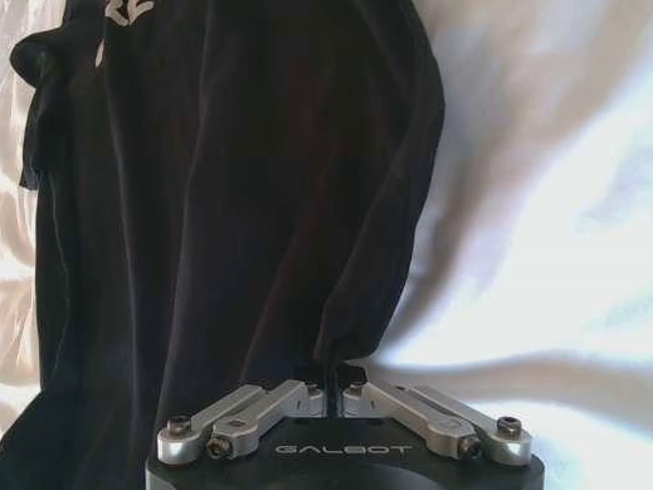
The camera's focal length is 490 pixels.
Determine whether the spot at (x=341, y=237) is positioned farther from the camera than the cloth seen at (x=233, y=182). no
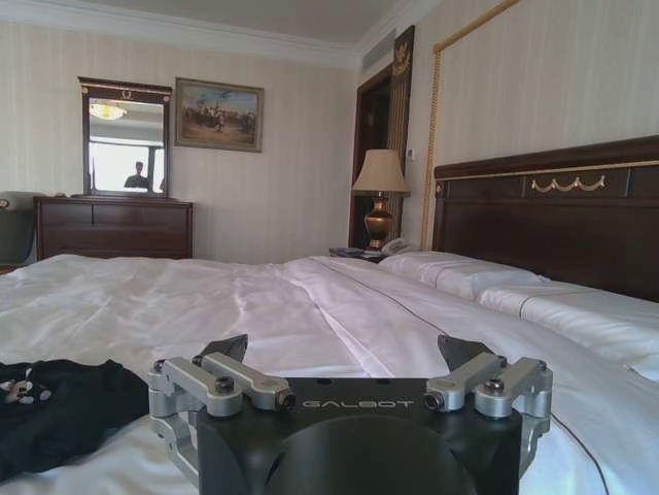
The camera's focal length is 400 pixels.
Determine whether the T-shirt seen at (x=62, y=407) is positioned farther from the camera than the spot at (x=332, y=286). no
